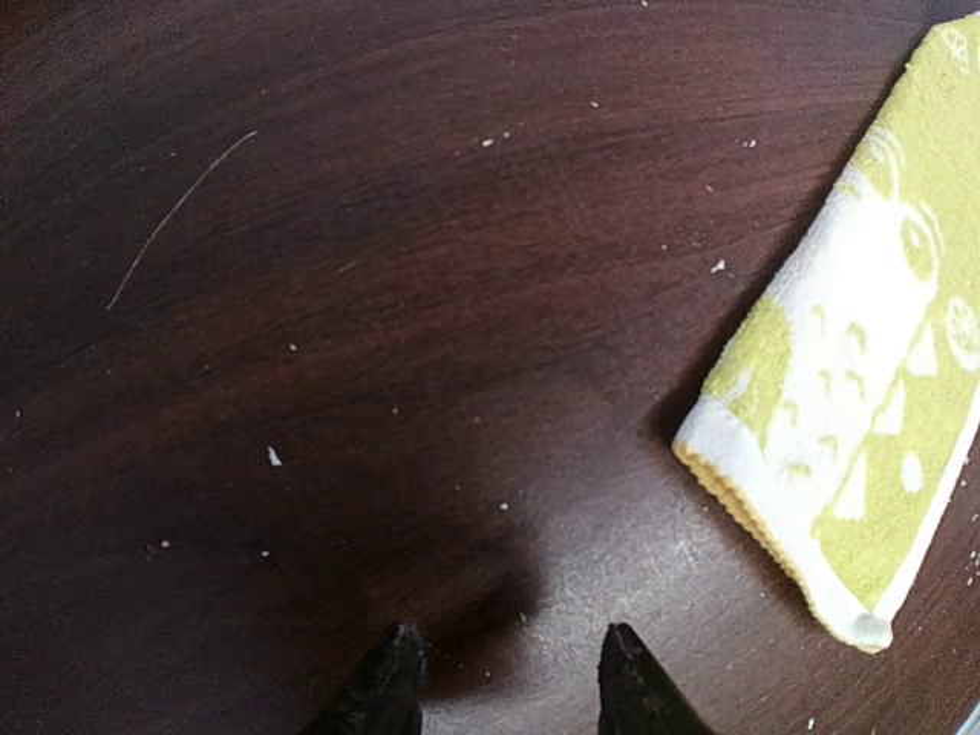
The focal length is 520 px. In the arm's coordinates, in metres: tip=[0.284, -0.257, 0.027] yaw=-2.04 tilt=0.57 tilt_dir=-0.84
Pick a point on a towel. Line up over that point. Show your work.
Towel: pixel (829, 429)
Spot straight below the gripper: (490, 620)
Error right in the image ~ 0.098 m
Error up in the image ~ 0.043 m
Image right, in the arm's axes = (cos(yaw), sin(yaw)) = (cos(-2.04), sin(-2.04)) = (-0.452, -0.892)
Image up, in the arm's axes = (-sin(yaw), cos(yaw)) = (0.892, -0.452)
Move = error right * image right + error up * image up = 0.098 * (-0.452, -0.892) + 0.043 * (0.892, -0.452) = (-0.006, -0.107) m
New position = tip + move = (0.284, -0.257) + (-0.006, -0.107) = (0.278, -0.364) m
Length of the move = sqrt((-0.006)**2 + (-0.107)**2) = 0.107 m
Lined up before the move (within 0.02 m)? 0.107 >= 0.02, so no
